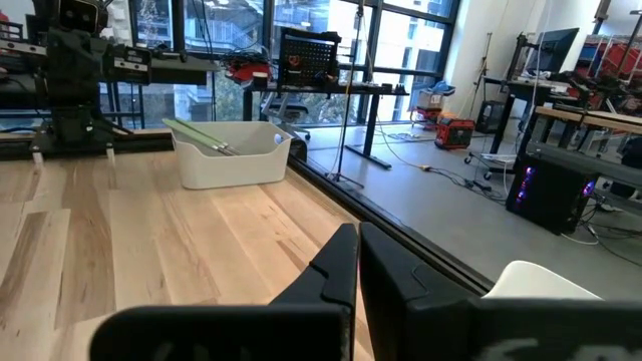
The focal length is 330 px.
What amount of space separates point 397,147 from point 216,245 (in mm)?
4014

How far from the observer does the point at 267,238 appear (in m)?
0.427

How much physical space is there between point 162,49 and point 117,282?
98.1cm

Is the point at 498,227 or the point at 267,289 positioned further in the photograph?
the point at 498,227

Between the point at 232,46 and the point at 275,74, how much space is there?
1.182m

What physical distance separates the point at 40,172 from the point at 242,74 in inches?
88.07

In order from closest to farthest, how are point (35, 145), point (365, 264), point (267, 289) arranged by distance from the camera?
point (365, 264), point (267, 289), point (35, 145)

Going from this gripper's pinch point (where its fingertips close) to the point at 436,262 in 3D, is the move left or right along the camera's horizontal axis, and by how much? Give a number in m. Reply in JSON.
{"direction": "right", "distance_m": 0.124}

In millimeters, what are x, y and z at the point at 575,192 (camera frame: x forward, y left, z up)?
(2306, -1781, -81)

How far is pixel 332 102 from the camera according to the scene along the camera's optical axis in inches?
164.58

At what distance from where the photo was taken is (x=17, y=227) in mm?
386

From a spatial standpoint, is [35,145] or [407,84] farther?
[407,84]

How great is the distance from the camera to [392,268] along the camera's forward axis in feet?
0.235

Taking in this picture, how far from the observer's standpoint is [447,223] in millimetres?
2460

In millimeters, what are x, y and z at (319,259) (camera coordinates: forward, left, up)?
(77, 2, -19)

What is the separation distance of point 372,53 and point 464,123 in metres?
1.633

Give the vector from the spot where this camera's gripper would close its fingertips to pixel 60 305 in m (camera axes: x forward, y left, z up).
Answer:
(0.178, 0.249, -0.093)

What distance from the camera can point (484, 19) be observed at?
200.23 inches

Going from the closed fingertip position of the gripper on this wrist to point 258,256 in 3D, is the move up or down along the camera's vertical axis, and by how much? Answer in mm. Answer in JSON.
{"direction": "down", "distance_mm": 72}

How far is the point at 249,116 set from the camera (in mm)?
2871

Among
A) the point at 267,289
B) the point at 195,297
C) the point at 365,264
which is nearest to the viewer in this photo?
the point at 365,264

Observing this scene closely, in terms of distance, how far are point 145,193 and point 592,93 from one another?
355.8cm

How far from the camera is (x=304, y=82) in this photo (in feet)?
8.204

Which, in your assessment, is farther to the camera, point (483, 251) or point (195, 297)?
point (483, 251)

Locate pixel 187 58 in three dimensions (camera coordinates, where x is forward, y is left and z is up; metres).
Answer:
(1.064, 0.460, 0.402)

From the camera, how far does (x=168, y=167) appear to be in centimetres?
60.7

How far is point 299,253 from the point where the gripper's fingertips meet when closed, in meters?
0.307
